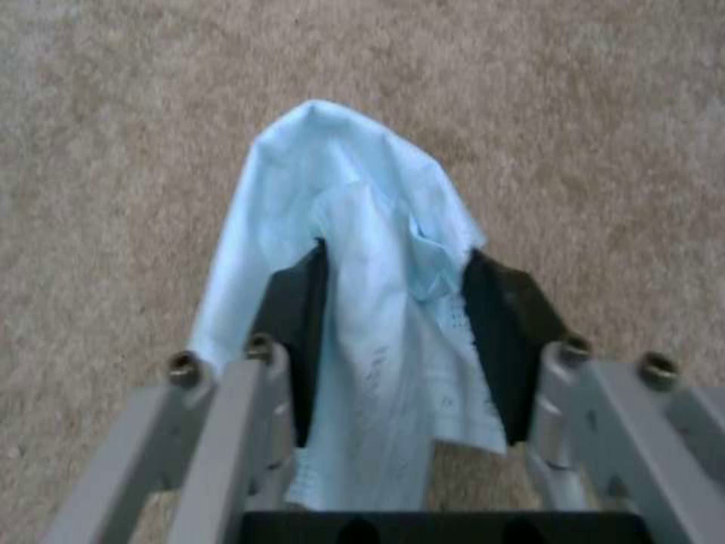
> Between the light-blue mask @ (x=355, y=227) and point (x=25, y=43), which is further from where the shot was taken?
My answer is point (x=25, y=43).
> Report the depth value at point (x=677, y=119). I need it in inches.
Maybe 6.4 inches.
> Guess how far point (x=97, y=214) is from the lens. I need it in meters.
Approximately 0.134 meters.
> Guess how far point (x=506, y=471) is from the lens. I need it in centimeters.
That's 12.4 centimeters.
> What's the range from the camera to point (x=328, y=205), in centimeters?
Close to 12.7 centimeters.
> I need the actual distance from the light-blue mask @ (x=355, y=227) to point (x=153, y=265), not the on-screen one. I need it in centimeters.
Roughly 7.2 centimeters in a straight line.
